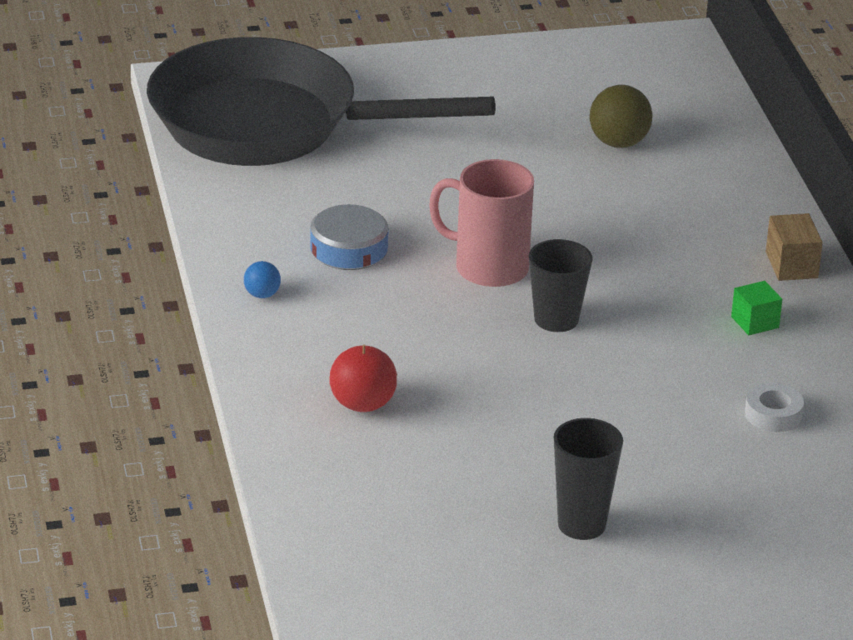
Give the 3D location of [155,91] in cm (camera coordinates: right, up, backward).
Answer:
(-31.4, 26.5, -349.3)

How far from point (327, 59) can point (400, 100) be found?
14.0 centimetres

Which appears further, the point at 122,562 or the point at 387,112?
the point at 122,562

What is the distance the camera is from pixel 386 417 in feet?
10.013

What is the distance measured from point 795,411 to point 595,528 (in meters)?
0.284

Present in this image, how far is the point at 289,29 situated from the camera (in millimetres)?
5485

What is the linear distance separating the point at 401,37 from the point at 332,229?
224.6cm

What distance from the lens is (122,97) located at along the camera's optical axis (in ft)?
17.303

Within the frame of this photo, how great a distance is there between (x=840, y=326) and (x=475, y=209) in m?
0.408

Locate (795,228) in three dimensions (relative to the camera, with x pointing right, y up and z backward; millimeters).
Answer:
(401, 99, -3271)

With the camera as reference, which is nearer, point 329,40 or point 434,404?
point 434,404

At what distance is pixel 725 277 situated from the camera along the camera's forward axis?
3.276 metres

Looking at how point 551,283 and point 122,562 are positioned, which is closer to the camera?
point 551,283

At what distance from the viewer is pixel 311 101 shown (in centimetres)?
354.5

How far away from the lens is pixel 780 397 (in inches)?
121.26

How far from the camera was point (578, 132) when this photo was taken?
351.4cm

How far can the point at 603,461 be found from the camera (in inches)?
111.69
